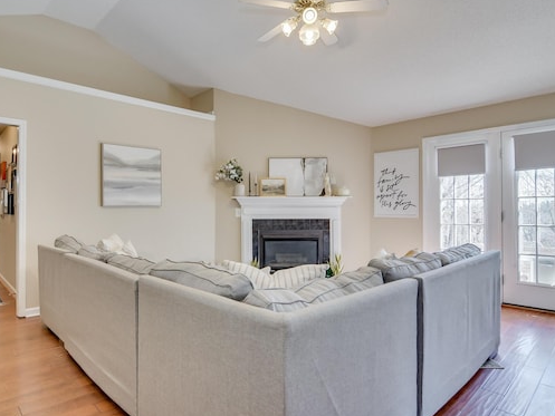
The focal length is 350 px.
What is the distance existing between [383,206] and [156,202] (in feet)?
11.1

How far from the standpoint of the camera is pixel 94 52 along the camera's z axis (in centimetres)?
462

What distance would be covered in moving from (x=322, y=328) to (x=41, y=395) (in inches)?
75.6

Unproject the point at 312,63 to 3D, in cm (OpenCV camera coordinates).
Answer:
(38, -165, 398)

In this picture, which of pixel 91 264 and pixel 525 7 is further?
pixel 525 7

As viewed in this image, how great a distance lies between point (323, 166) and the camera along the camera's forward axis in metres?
5.40

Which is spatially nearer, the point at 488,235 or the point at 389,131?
the point at 488,235

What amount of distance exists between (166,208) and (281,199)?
1.65m

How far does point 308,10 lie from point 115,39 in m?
3.32

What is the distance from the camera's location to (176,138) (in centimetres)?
474

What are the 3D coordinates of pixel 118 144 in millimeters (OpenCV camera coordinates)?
(-1952, -783, 4158)

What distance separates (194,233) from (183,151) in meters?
1.18

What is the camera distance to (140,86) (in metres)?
5.04

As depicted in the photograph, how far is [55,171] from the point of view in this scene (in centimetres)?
367

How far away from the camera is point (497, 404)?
2.13 metres

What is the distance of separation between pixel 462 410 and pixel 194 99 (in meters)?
5.09

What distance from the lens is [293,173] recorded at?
17.4ft

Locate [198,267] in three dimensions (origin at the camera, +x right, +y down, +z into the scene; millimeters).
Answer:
(-383, 283, 1656)

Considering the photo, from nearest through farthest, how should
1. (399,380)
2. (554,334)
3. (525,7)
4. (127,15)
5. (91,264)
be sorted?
(399,380)
(91,264)
(525,7)
(554,334)
(127,15)

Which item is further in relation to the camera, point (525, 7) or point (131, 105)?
point (131, 105)

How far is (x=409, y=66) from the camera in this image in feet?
12.3

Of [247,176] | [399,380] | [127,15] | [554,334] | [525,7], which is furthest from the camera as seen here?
[247,176]

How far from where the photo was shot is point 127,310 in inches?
69.8
